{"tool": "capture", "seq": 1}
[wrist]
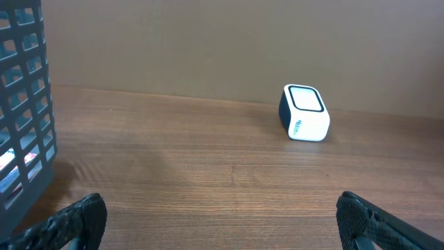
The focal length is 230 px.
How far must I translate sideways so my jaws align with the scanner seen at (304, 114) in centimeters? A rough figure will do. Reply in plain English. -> The left/right gap between the gripper fingers and the scanner seen at (304, 114) measures 17 cm to the right.
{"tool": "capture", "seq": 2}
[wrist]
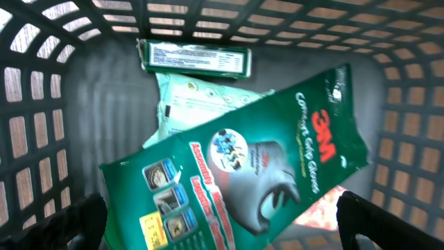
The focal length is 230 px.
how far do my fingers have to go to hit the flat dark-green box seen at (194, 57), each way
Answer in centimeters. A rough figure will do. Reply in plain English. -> The TCP reaches the flat dark-green box seen at (194, 57) after a tool-frame translation of 2 cm to the left, 4 cm up and 13 cm forward.
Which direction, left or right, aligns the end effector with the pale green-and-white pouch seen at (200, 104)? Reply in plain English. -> In the photo, the pale green-and-white pouch seen at (200, 104) is found to the left of the gripper.
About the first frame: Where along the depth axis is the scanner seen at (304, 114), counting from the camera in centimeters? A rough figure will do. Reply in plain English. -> The estimated depth of the scanner seen at (304, 114) from the camera is 48 cm.
